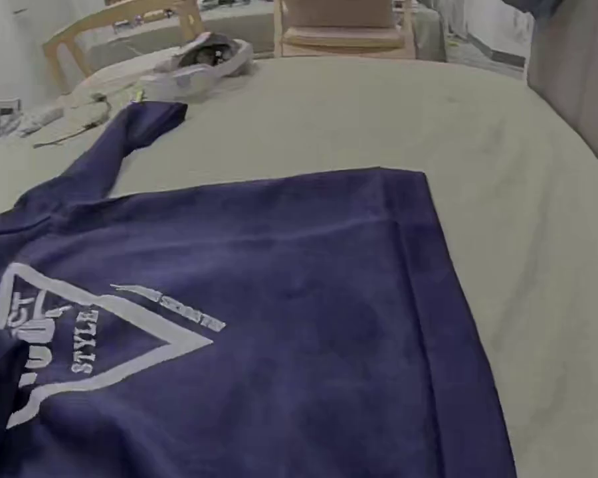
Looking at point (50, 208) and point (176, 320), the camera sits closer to point (176, 320).
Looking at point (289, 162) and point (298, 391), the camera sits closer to point (298, 391).
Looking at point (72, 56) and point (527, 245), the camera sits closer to point (527, 245).
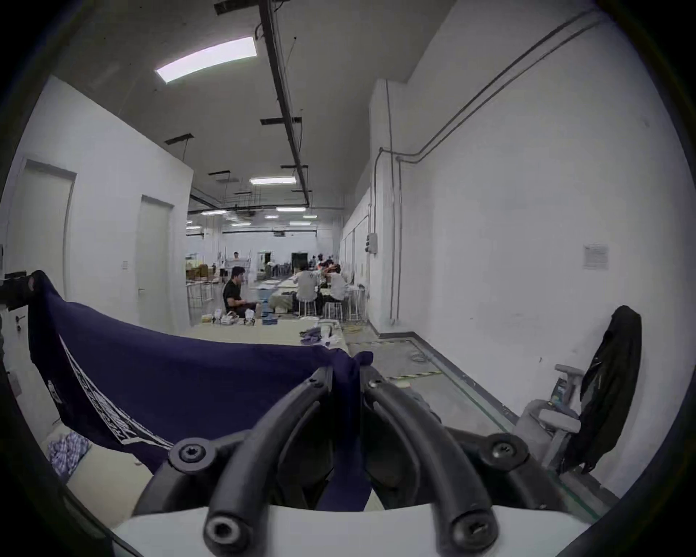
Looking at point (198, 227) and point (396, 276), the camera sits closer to point (396, 276).
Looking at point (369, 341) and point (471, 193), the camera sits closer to point (471, 193).
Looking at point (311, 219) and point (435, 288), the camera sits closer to point (435, 288).
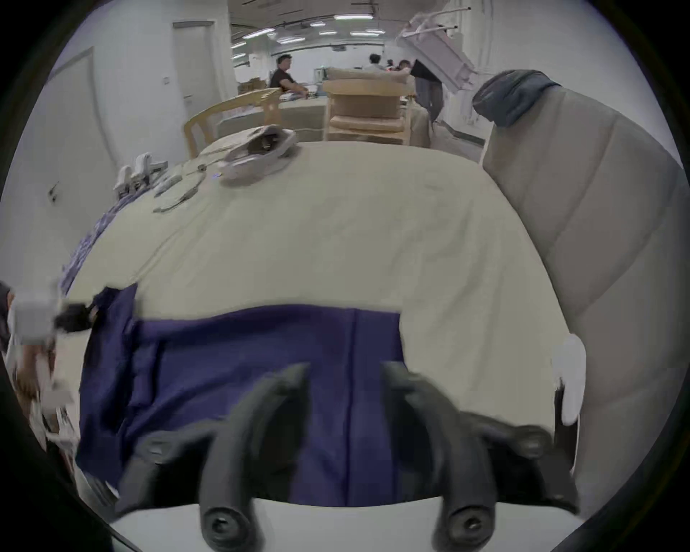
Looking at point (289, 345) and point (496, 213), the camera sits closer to point (289, 345).
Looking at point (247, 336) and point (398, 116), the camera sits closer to point (247, 336).
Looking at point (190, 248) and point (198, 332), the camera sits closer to point (198, 332).
